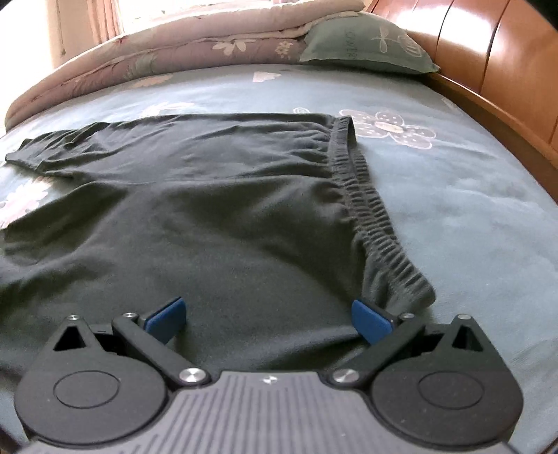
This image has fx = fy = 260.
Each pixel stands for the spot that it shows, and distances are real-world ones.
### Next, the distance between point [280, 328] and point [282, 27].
Approximately 936 mm

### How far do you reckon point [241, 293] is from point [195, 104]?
Approximately 394 mm

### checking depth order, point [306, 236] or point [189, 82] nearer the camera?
Point [306, 236]

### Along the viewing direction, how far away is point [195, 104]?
Approximately 410 mm

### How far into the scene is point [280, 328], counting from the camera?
Approximately 140 mm

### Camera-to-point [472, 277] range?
Approximately 155 mm

